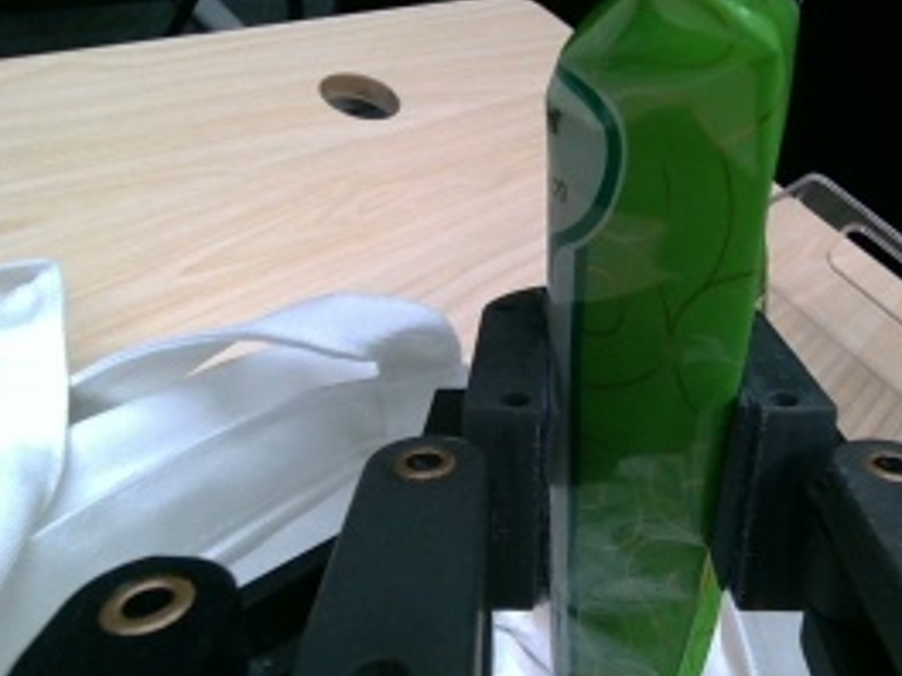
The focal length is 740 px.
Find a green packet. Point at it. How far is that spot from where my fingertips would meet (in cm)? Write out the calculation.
Where the fingertips would meet: pixel (630, 404), depth ≈ 11.4 cm
Green packet: pixel (674, 63), depth ≈ 6.9 cm
Ahead = object depth - fingertip depth = 6.9 - 11.4 = -4.5 cm
Right of the fingertips ≈ 0.0 cm
Down from the fingertips ≈ -3.5 cm
Distance = sqrt(ahead^2 + right^2 + down^2) = sqrt((-4.5)^2 + 0.0^2 + (-3.5)^2) = 5.7 cm
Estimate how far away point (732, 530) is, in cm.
9.0
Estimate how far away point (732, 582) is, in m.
0.093
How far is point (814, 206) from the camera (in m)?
0.449
